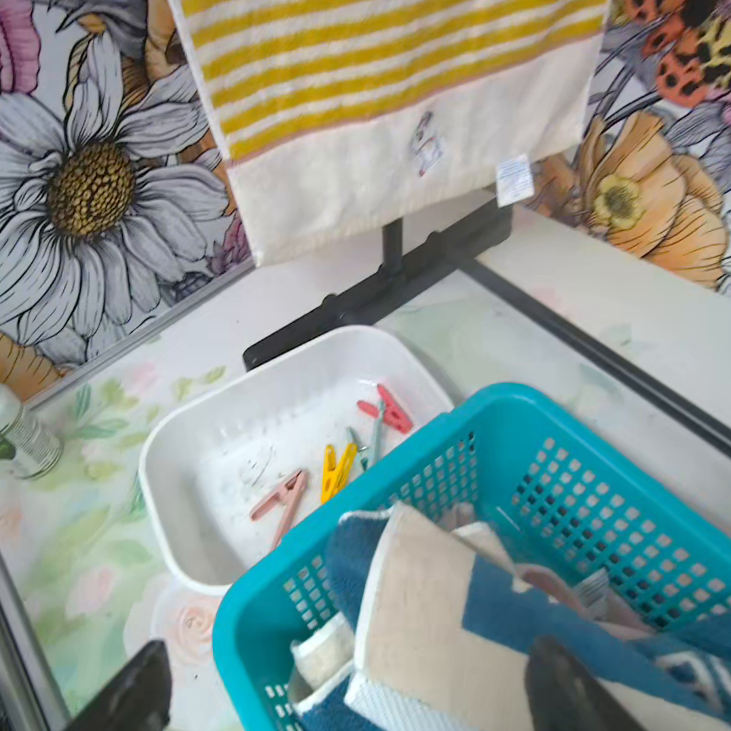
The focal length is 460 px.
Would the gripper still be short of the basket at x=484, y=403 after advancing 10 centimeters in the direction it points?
Yes.
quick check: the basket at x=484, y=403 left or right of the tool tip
Right.
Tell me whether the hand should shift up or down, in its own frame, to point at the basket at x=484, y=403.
Down.
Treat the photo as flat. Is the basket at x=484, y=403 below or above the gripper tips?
Above.
